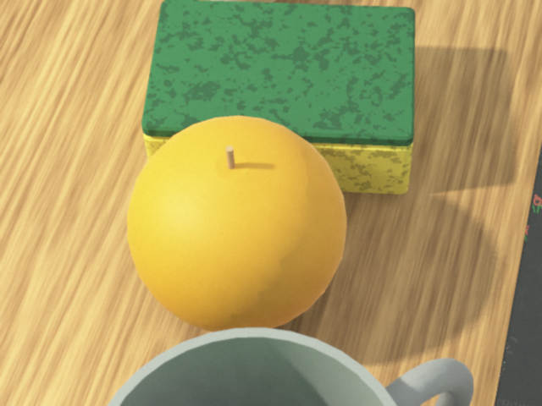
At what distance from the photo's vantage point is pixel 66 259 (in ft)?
1.568

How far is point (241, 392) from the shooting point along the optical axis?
14.89 inches

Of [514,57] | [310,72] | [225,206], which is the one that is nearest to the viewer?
[225,206]

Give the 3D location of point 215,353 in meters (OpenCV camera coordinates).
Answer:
(-0.016, 0.043, 0.354)

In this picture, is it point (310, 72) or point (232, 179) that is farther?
point (310, 72)

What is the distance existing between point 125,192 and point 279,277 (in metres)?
0.109

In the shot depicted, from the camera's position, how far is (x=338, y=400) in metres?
0.364

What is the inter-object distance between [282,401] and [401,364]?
0.080 metres

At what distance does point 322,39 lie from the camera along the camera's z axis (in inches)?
19.11

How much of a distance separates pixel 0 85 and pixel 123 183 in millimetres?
77

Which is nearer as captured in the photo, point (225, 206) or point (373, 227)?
point (225, 206)

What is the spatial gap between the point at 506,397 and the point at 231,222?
0.110 meters

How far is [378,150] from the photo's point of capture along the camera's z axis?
1.524 feet

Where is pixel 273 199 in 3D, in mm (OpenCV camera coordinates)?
(1, -1, 407)

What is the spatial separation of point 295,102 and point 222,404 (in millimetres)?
134

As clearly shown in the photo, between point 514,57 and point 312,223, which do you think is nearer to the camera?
point 312,223

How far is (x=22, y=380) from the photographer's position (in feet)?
1.475

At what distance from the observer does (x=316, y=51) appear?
48.2 cm

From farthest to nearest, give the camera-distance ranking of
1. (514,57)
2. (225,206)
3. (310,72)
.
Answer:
(514,57) > (310,72) > (225,206)

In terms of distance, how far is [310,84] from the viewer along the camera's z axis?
1.552ft

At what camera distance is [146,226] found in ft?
1.365

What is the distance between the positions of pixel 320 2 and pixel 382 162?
109 mm

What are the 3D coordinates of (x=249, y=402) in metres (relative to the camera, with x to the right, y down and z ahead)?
(-0.007, 0.062, 0.384)
